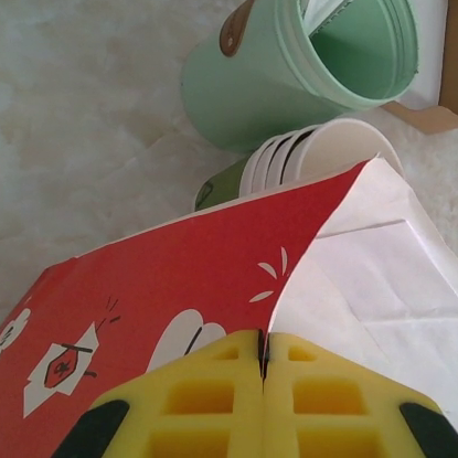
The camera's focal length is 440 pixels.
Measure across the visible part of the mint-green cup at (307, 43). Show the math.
True size ≈ 18.0 cm
Opposite edges: (182, 87), (410, 9)
Size in the image = √((410 − 182)² + (87 − 9)²) = 241 px
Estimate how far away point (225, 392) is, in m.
0.072
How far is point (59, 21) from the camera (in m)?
0.313
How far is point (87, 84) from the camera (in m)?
0.321
